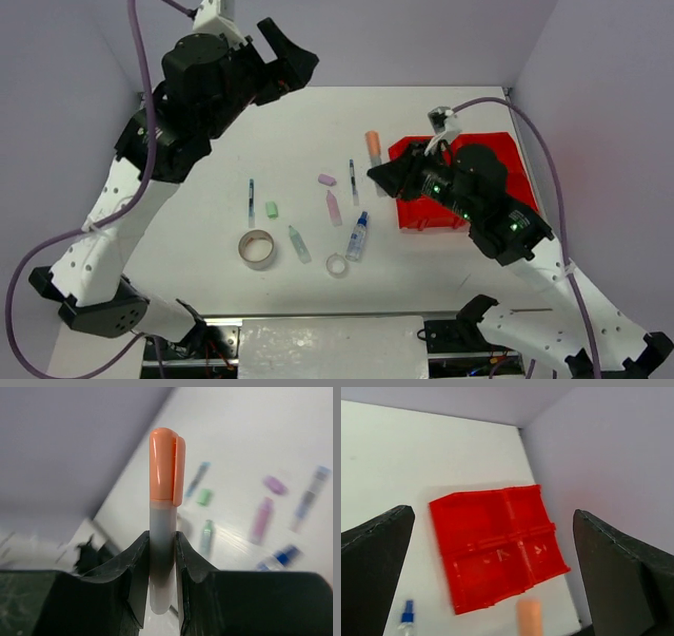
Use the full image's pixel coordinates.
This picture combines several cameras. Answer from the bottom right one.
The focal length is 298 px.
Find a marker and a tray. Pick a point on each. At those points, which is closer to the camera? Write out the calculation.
Marker: at (528, 623), depth ≈ 29.1 cm
Tray: at (488, 539), depth ≈ 64.6 cm
Compare the depths: 29.1 < 64.6
Closer: marker
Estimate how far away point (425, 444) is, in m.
0.75
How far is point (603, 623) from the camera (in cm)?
10.4
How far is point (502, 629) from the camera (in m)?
0.66
